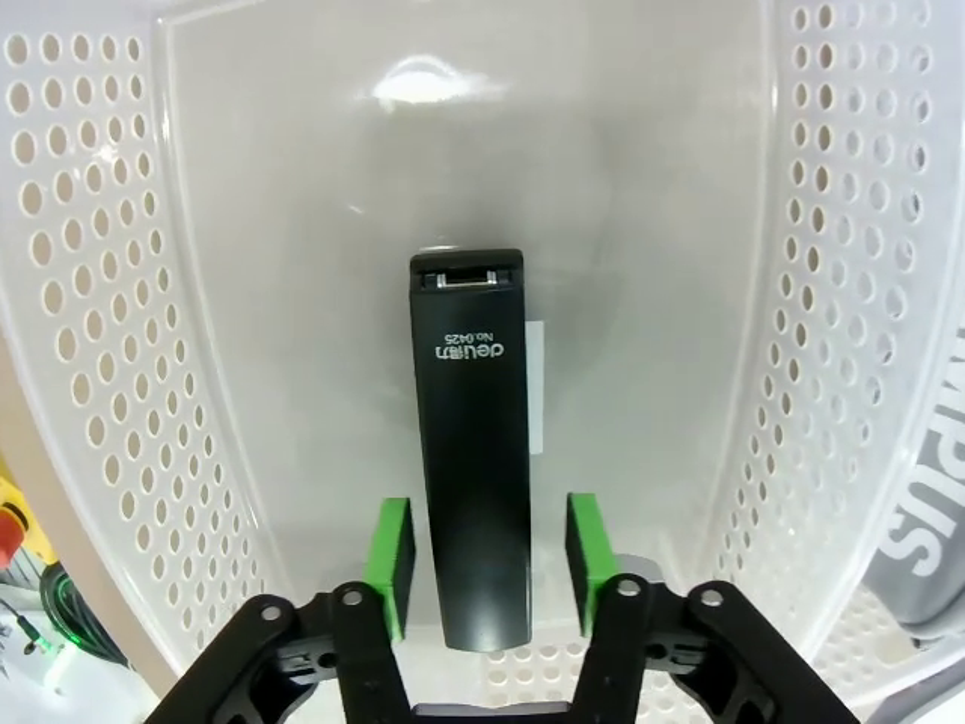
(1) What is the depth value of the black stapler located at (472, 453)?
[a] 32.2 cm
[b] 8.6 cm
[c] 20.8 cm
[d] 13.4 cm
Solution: d
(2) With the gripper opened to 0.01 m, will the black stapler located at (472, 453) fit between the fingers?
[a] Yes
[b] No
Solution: b
